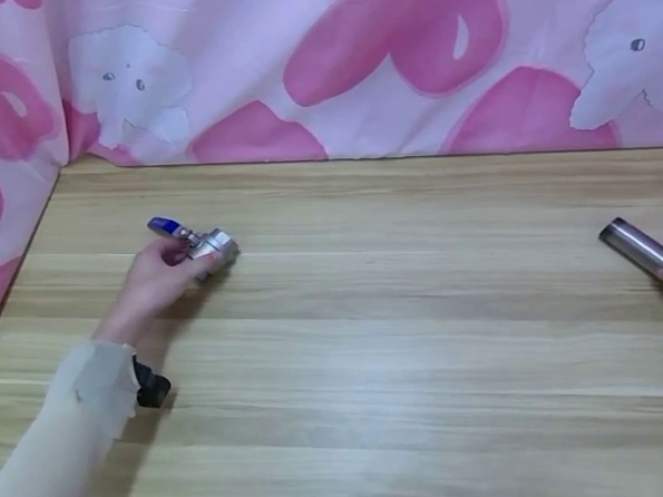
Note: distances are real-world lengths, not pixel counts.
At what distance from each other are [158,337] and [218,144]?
273 mm

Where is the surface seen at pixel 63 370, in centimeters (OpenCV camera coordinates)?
(-22.3, 11.1, 44.3)

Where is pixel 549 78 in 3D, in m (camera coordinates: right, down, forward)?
(0.247, -0.214, 0.570)

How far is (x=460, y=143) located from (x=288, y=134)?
0.717 feet

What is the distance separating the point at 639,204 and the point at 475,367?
0.956ft

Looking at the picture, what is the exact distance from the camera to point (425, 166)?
0.684m

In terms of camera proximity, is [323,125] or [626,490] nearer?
[626,490]

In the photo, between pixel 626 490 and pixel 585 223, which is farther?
pixel 585 223

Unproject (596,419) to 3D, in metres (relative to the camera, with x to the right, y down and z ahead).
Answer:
(0.250, 0.177, 0.509)

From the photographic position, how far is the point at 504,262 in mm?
588

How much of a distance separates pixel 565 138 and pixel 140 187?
553 millimetres

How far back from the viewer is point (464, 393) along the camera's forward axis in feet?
1.744

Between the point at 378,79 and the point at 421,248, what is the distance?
223 millimetres

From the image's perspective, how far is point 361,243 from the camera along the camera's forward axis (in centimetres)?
61.7

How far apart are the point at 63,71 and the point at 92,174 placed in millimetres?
171

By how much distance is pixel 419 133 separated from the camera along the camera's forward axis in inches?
25.54

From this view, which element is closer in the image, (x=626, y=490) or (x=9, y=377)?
(x=626, y=490)

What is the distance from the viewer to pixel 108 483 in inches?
20.51

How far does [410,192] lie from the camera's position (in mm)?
653

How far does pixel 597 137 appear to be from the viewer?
0.630 meters

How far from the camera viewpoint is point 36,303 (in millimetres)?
618
